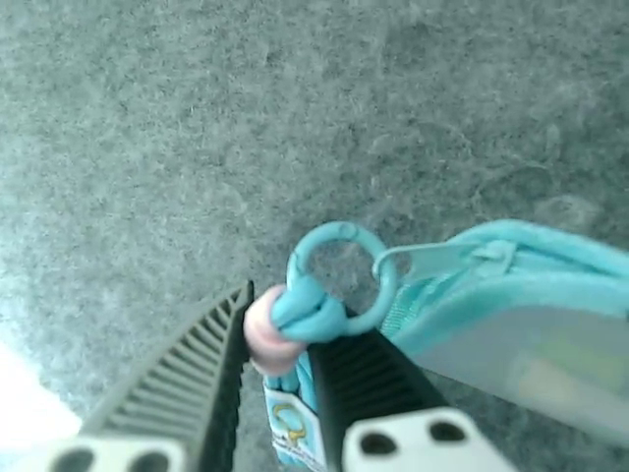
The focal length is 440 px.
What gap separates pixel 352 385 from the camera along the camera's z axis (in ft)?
0.287

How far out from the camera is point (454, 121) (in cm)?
19.3

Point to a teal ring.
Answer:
(339,276)

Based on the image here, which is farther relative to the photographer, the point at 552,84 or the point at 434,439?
the point at 552,84

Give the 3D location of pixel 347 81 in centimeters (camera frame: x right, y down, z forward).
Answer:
(1.5, -7.0, 19.8)

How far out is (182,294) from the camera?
7.33 inches

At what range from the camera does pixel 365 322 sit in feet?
0.325

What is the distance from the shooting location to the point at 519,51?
196 millimetres

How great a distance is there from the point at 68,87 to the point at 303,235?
0.128 metres

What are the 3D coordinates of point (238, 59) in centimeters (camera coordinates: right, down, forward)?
(-3.4, -8.1, 20.3)

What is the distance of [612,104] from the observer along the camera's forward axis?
7.49 inches

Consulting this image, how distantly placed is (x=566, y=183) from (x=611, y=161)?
2.2cm

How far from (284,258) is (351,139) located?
2.35 inches

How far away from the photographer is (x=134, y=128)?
199mm

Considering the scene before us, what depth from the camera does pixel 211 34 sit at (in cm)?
20.5

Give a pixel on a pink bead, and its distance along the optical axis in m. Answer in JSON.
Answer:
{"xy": [266, 329], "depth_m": 0.093}

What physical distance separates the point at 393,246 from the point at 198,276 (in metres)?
0.083
